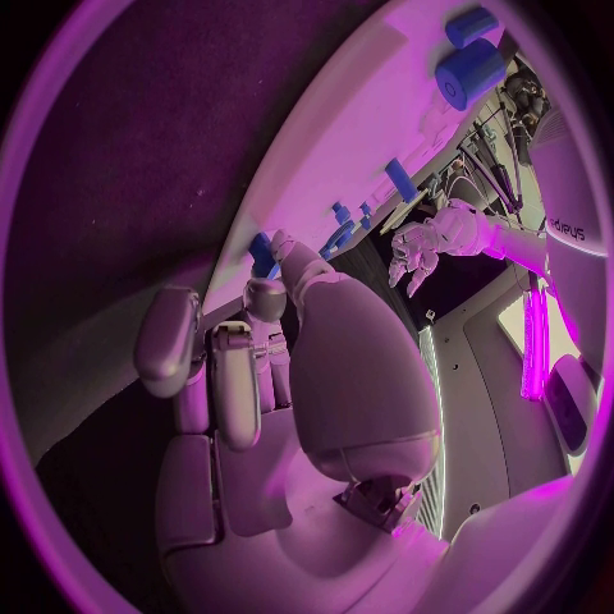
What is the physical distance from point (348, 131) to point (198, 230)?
90 millimetres

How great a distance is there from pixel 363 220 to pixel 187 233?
346 mm

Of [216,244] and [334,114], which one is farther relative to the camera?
[216,244]

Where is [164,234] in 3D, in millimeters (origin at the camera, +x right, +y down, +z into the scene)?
(-68, -29, 67)

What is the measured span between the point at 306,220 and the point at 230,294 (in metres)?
0.108

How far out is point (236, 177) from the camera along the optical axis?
0.076 meters

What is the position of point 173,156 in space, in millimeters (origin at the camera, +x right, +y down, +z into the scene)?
(-48, -45, 44)

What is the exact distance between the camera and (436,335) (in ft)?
7.581

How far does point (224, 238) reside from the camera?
109 millimetres

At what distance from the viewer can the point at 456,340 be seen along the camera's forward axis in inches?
74.25

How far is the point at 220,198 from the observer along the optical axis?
8.0 centimetres

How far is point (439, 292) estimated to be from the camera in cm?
245.3

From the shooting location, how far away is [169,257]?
0.080 m

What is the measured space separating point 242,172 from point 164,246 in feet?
0.168

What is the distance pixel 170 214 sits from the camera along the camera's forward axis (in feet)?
0.203

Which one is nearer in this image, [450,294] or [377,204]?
[377,204]

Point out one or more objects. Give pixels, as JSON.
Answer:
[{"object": "task board", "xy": [371, 104]}, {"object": "thick blue cylinder", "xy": [470, 72]}]
